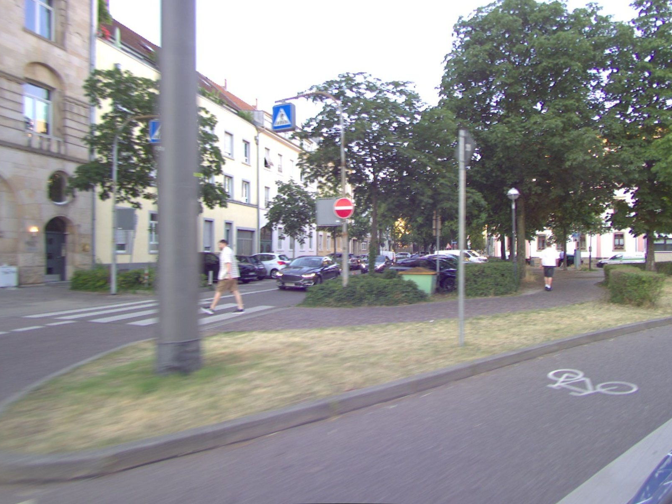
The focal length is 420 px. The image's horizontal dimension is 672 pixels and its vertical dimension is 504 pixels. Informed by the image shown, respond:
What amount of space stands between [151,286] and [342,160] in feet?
27.9

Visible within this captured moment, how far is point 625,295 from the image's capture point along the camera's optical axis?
10.5m

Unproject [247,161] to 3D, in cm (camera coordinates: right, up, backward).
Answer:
(-732, 721, -3448)

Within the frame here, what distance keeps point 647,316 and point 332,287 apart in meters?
7.90

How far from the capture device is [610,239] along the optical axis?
165ft

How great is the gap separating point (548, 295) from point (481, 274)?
6.92 feet

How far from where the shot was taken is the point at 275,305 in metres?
12.4

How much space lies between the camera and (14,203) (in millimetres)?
17325

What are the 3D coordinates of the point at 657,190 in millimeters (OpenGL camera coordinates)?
(13591, 2498, -17246)

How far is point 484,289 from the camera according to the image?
13.4 metres

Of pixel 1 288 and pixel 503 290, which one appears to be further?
pixel 1 288

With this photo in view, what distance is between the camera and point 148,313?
1069cm

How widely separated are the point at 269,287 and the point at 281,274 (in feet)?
5.86

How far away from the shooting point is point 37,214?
18050 mm

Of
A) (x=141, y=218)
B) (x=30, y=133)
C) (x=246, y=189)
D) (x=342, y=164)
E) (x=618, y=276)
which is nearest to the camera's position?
(x=618, y=276)

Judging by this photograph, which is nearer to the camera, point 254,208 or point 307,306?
point 307,306

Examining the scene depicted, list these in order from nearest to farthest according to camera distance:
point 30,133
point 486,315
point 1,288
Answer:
point 486,315, point 1,288, point 30,133

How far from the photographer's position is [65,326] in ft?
28.3

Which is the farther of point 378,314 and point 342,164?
point 342,164

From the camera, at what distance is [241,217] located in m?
33.3

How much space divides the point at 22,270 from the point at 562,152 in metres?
22.1

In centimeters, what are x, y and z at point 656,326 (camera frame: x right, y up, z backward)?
(595, -133, -760)

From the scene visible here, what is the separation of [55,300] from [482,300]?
1332cm
